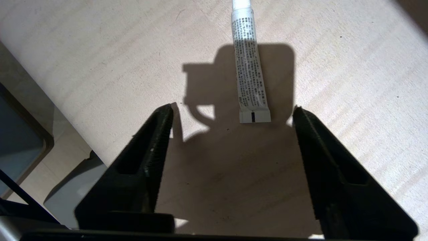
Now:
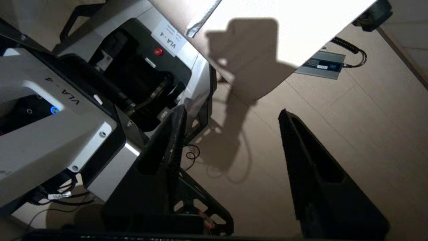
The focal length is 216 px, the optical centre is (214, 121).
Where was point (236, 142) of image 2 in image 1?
out of view
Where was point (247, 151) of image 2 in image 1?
out of view
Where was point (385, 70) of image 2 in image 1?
out of view
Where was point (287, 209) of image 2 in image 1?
out of view
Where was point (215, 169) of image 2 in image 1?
out of view
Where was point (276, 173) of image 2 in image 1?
out of view
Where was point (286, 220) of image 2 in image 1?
out of view
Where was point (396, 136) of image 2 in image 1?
out of view
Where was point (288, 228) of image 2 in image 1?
out of view
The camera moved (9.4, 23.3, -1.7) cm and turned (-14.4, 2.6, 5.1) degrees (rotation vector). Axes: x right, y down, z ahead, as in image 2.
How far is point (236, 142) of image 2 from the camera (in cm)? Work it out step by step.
Same point in image 1: out of view, so can't triangulate
Depth: about 99.0 cm
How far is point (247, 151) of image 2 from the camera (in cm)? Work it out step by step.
Same point in image 1: out of view, so can't triangulate
Depth: about 99.7 cm
